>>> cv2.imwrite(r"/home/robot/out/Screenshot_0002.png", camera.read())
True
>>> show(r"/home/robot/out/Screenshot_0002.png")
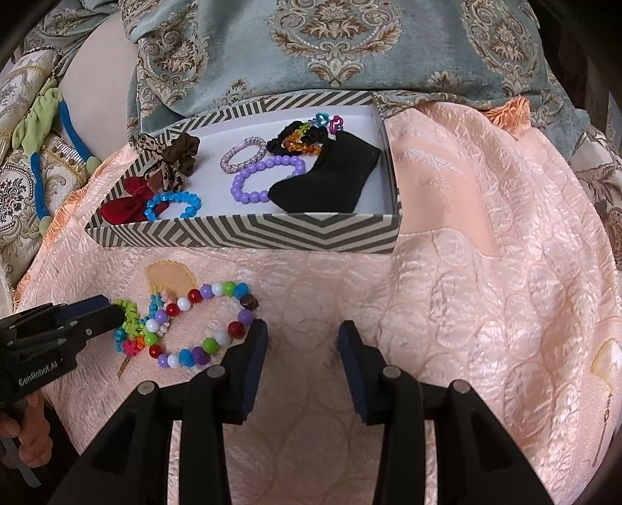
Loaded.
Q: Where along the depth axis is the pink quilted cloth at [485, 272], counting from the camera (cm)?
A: The pink quilted cloth at [485, 272] sits about 11.7cm away.
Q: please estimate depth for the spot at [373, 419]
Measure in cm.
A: The spot at [373, 419] sits about 6.1cm away.
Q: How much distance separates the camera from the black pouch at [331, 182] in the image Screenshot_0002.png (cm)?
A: About 14.5cm from the camera.
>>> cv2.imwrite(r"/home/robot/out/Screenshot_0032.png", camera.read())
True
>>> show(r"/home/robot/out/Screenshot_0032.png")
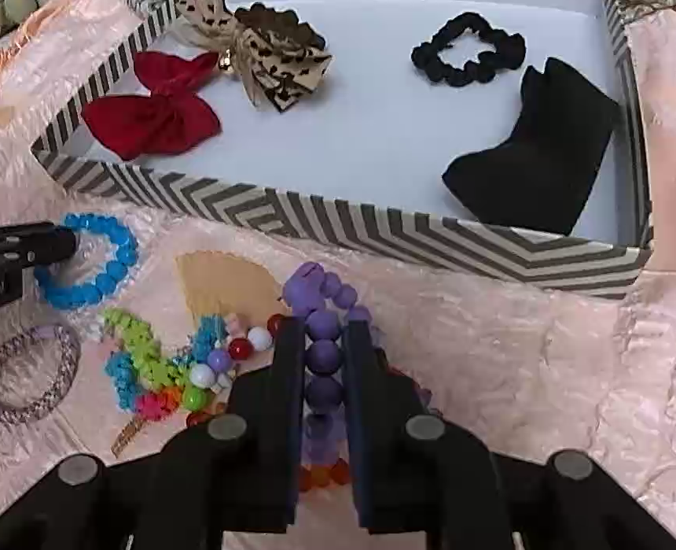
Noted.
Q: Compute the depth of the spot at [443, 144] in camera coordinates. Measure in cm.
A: Around 23.0cm.
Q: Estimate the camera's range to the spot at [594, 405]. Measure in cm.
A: About 14.9cm.
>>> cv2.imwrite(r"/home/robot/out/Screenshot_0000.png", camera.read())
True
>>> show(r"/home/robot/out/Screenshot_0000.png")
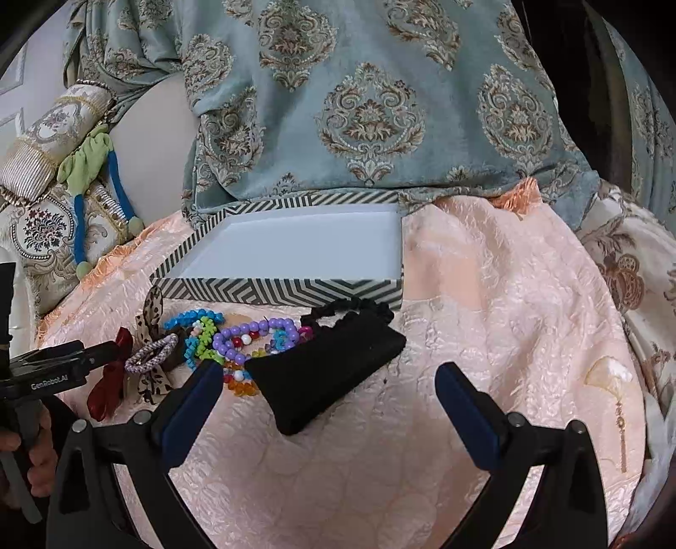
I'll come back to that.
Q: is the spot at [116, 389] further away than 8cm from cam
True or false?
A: True
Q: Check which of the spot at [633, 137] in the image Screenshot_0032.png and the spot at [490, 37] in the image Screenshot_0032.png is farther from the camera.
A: The spot at [490, 37] in the image Screenshot_0032.png is more distant.
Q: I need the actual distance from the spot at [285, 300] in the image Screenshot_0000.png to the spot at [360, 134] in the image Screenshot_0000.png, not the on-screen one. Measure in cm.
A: approx 36.0cm
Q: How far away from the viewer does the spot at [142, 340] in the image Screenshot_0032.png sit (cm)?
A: It's roughly 19.8cm from the lens.
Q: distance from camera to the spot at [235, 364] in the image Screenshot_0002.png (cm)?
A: Maybe 8.4cm.
